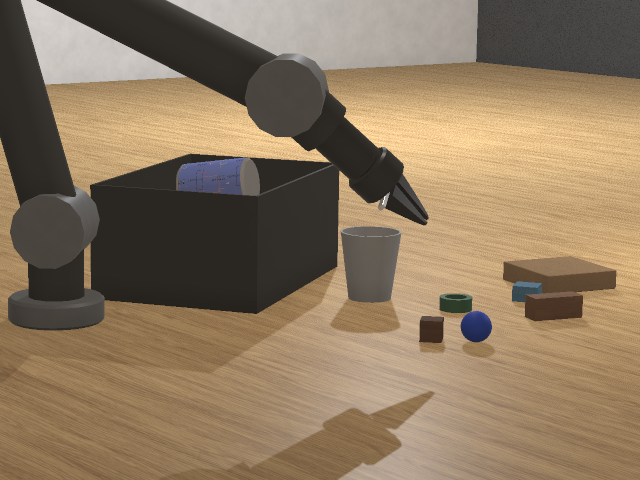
The can at (220, 177) and the cube at (431, 329): distance in m? Roughly is fine.
0.4 m
